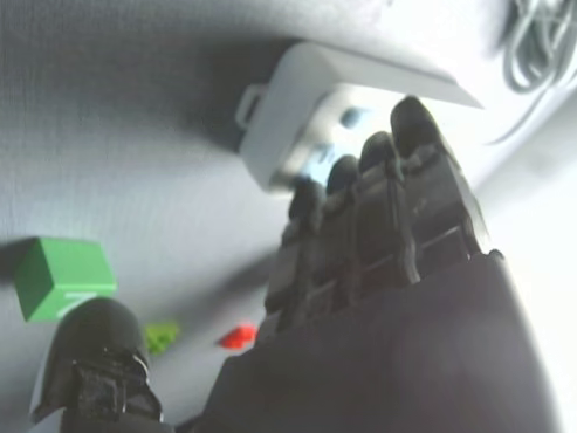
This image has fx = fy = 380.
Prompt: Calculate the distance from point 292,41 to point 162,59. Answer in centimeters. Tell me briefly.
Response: Around 5.4 centimeters.

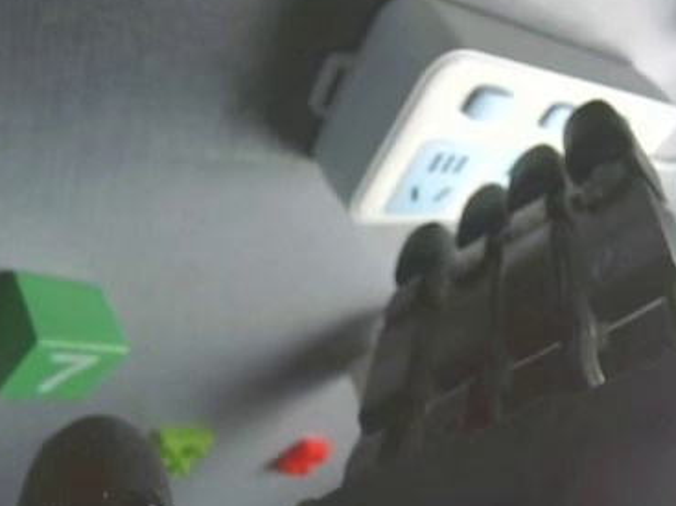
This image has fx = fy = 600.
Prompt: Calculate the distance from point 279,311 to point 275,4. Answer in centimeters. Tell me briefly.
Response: Around 13.8 centimeters.

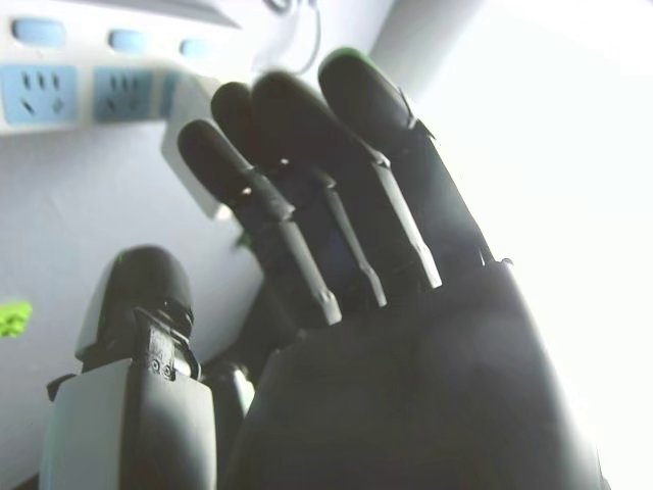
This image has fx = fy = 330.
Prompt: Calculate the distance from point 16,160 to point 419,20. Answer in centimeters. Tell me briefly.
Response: Around 41.2 centimeters.

